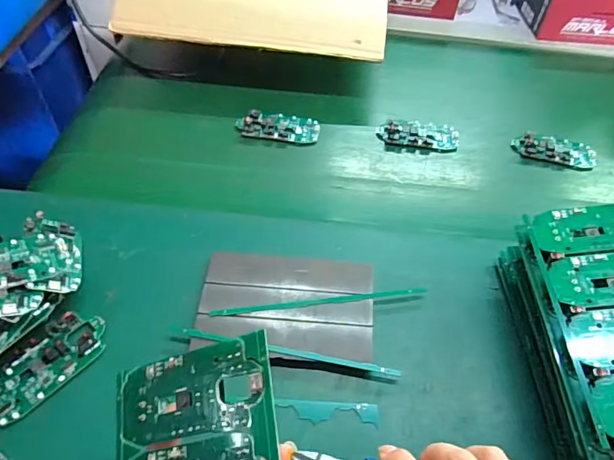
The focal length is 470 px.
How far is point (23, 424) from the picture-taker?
34.8 cm

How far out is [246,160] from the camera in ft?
1.786

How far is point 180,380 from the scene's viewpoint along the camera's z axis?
26.9cm

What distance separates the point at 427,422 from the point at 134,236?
1.028 ft

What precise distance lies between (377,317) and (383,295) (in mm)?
21

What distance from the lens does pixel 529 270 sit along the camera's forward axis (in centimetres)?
38.0

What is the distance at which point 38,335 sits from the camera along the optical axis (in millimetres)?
382

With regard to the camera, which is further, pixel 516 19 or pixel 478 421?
pixel 516 19

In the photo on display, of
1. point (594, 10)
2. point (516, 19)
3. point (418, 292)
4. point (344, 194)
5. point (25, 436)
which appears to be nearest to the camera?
point (25, 436)

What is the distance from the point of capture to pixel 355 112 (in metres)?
0.600

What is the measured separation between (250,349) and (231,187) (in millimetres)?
288

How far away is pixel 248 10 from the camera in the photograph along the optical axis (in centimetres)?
60.5

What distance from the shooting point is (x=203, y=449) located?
0.247 meters

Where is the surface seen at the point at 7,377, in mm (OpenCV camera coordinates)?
(-227, 113, 367)

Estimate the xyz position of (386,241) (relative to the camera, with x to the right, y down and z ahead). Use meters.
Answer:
(0.081, 0.012, 0.465)

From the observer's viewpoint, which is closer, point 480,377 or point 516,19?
point 480,377

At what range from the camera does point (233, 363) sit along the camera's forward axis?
0.255 metres

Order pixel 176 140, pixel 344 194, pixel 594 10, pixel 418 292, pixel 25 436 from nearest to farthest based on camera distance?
pixel 25 436 < pixel 418 292 < pixel 344 194 < pixel 176 140 < pixel 594 10

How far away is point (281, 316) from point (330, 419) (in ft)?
0.304

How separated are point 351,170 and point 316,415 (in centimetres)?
27.9

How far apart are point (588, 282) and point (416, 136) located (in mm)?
276

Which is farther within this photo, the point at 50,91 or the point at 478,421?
the point at 50,91

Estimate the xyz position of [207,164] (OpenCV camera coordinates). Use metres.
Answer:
(-0.111, -0.073, 0.538)
